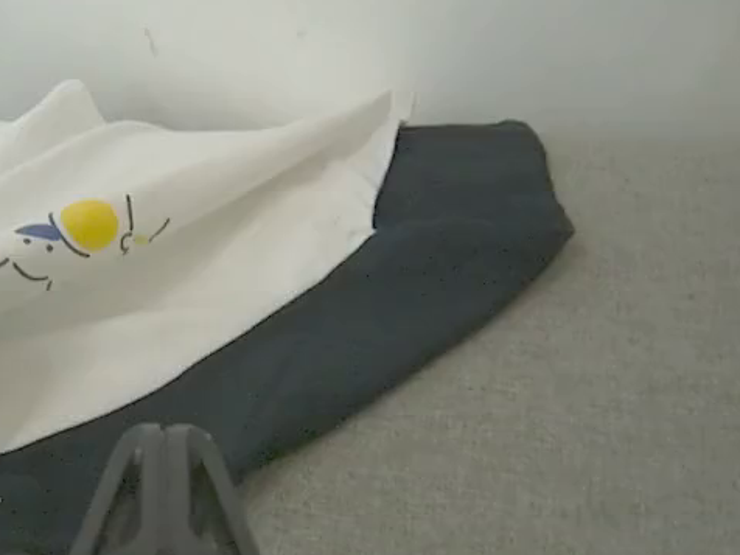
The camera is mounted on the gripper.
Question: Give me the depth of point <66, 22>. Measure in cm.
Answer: About 52.6 centimeters

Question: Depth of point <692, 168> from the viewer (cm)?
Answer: About 37.8 centimeters

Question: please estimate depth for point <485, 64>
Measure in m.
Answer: About 0.515 meters

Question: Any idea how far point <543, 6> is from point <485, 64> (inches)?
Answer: About 1.8 inches

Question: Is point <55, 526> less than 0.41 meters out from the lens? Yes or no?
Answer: Yes

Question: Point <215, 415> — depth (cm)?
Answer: About 25.8 centimeters

